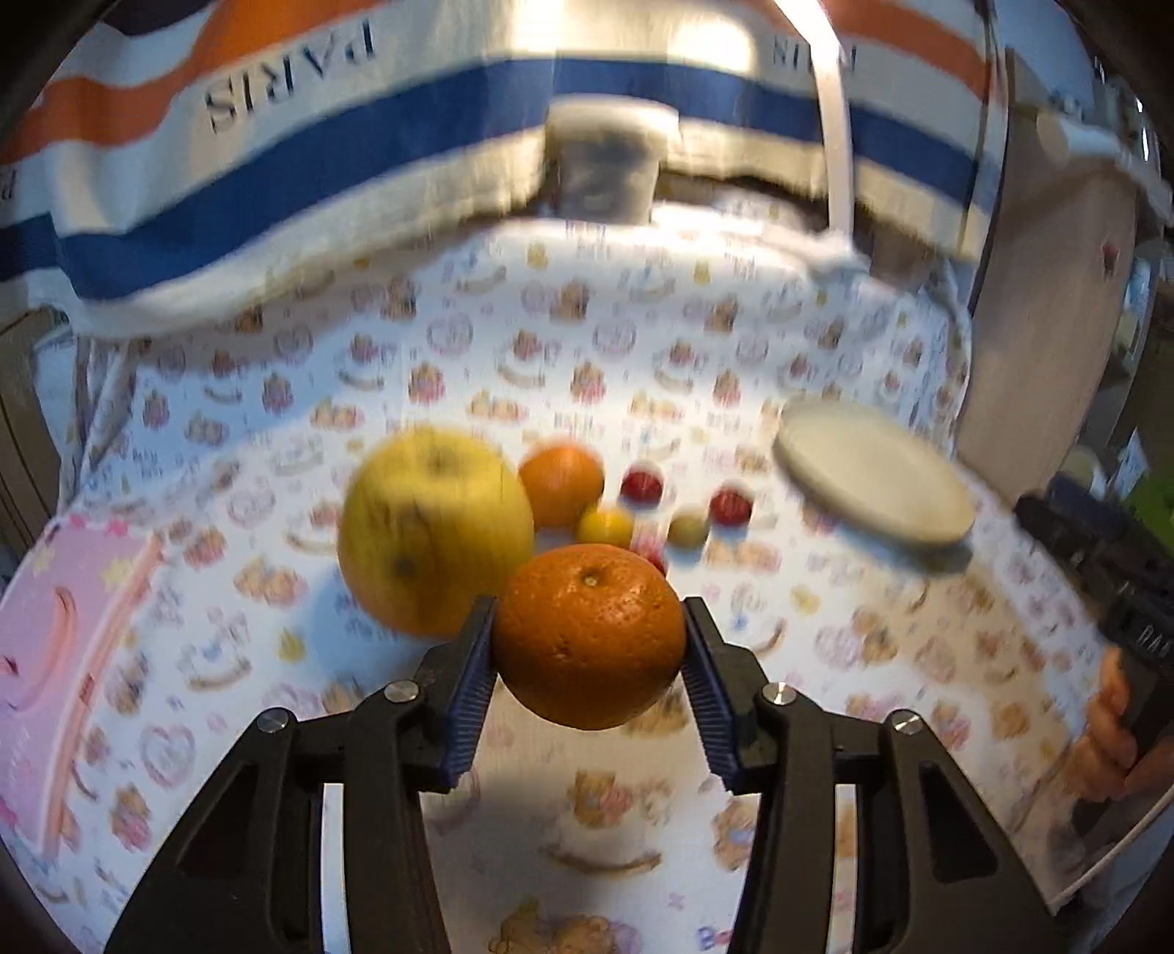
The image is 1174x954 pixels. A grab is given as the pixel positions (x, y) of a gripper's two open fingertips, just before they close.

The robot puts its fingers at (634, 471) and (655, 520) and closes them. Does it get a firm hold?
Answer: Yes

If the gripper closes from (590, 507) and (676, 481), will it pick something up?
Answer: No

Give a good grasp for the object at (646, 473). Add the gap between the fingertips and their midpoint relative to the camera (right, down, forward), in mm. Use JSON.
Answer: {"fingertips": [[605, 487], [677, 502]], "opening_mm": 46, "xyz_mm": [35, 2, 277]}

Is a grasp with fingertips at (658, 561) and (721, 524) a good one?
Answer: No

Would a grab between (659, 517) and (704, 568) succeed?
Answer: Yes

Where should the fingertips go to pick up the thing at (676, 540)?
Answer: [[653, 543], [715, 537]]

